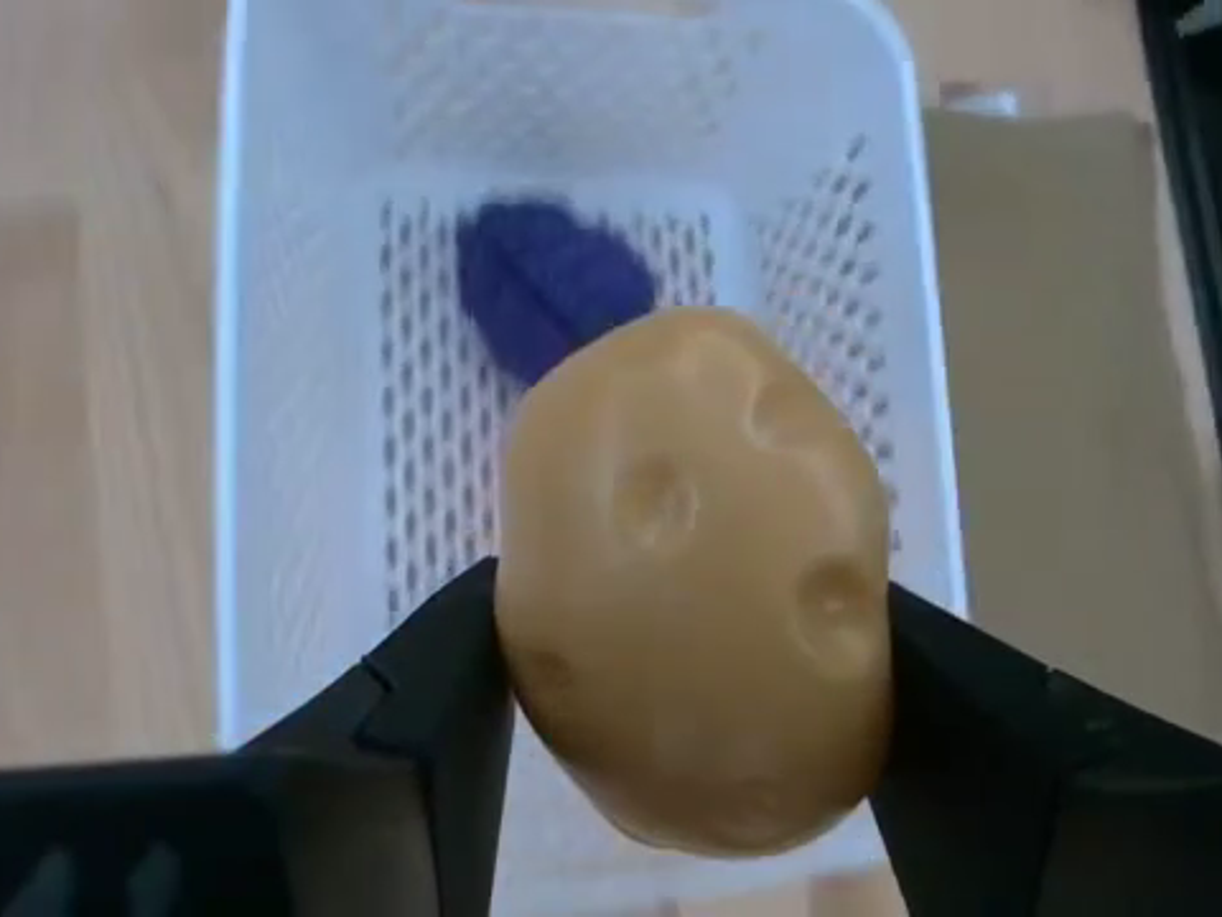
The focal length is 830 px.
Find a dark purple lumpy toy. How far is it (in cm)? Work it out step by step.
Location: (558, 281)
Endpoints: (471, 317), (607, 232)
Size in pixels = √((607 - 471)² + (317 - 232)²) = 160 px
Real size ≈ 4.2 cm
Distance from the camera = focal length · real size / size in pixels = 830 · 4.2 / 160 = 21.8 cm
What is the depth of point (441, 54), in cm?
20.6
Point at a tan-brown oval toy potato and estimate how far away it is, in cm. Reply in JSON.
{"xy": [696, 531], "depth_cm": 7.8}
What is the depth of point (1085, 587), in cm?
28.1
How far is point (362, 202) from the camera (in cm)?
24.1
